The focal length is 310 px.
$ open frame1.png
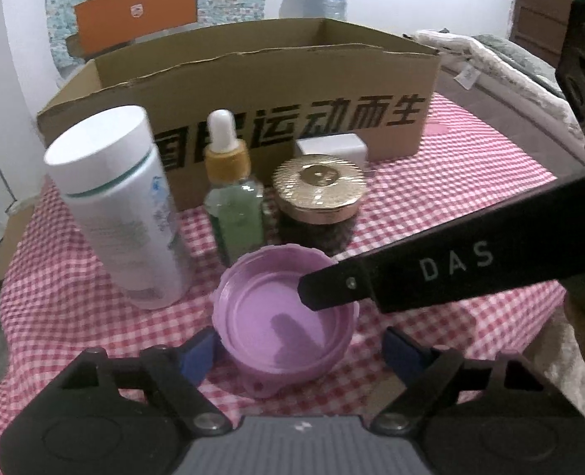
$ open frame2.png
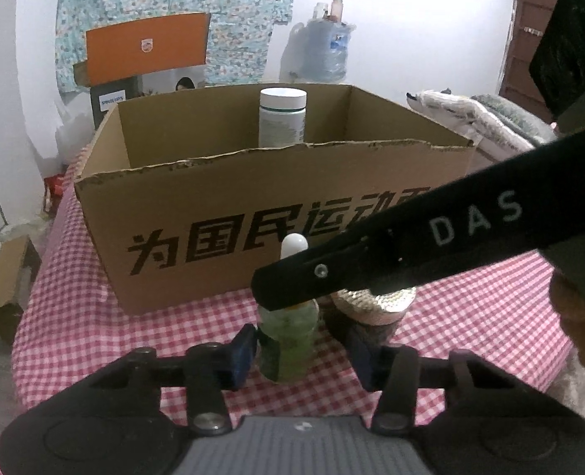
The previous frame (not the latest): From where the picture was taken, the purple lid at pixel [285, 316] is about 14.4 centimetres away.
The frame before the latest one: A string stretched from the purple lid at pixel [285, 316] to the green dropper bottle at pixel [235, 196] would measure 6.3 centimetres.
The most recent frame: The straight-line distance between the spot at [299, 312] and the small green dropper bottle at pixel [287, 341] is 1.7 centimetres.
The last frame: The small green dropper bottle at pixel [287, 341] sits 13.8 centimetres from the camera.
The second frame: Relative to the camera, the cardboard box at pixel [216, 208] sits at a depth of 17.7 centimetres.
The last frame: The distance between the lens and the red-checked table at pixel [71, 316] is 18.9 centimetres.
